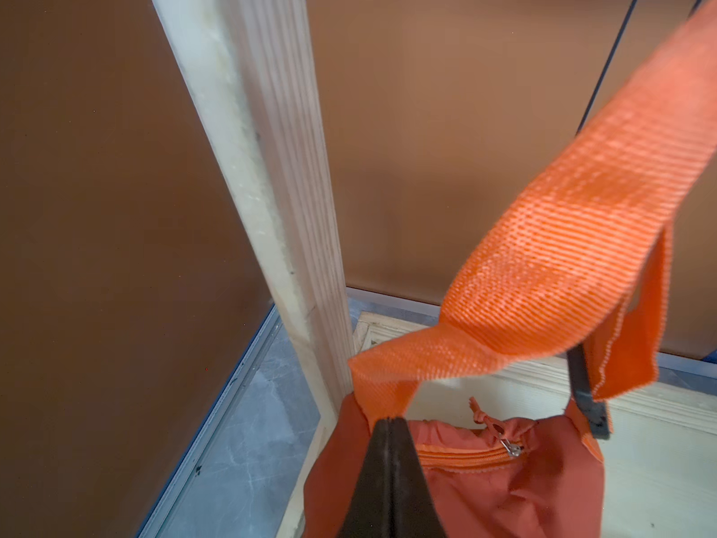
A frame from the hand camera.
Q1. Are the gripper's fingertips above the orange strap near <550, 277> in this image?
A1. no

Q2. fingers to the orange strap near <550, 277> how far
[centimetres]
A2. 6.5cm

